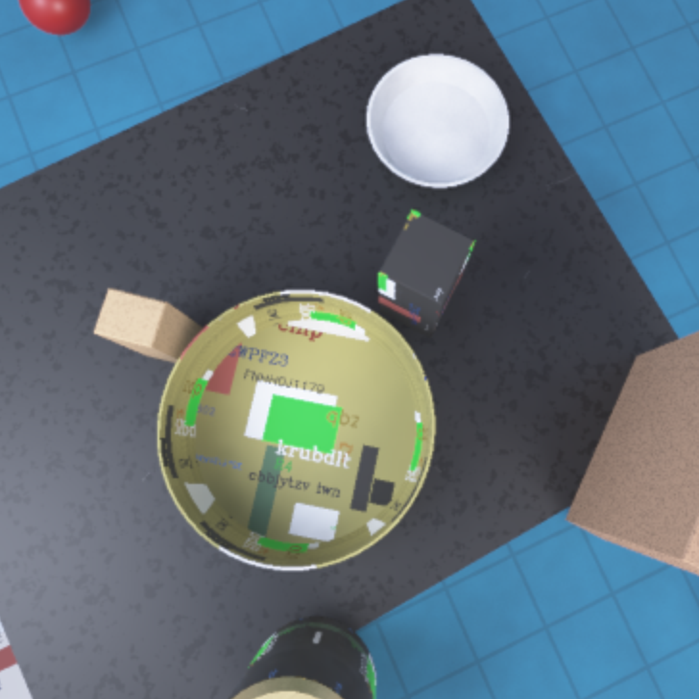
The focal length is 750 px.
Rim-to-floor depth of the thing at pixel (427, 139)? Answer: 16 millimetres.
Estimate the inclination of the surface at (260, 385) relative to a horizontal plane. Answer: 0°.
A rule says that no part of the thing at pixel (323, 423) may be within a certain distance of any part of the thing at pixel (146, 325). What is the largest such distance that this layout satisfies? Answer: 5 millimetres.
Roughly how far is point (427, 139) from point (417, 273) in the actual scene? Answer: 142 millimetres.
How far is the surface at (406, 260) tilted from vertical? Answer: 90°.
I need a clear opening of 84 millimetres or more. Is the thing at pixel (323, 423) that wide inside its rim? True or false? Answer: True.
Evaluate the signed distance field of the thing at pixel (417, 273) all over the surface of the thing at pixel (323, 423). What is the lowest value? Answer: 10 millimetres.
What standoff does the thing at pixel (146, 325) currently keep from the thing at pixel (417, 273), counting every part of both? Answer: 102 millimetres.
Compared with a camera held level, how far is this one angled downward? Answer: 81°.
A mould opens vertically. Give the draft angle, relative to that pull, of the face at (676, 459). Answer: 0°.
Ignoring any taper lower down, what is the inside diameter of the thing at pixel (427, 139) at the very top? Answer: 81 millimetres.
